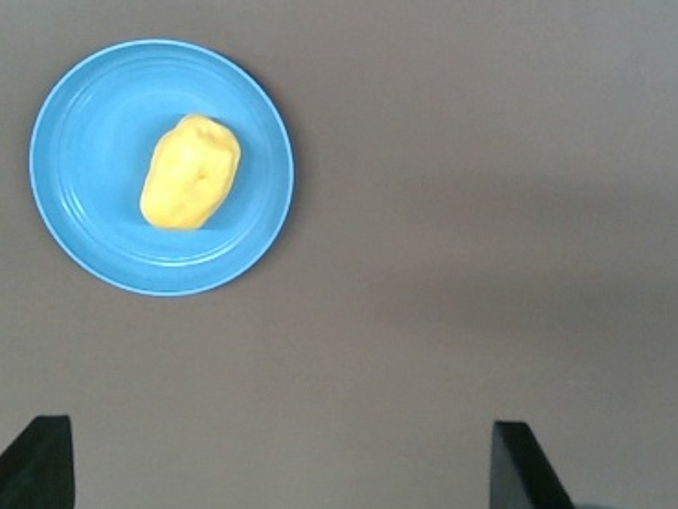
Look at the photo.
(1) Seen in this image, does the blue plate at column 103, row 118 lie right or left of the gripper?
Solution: left
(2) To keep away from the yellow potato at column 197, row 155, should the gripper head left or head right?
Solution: right
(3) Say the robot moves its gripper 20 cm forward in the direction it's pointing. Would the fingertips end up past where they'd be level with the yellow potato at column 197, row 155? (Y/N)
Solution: N
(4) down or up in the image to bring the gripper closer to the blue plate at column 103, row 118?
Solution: up
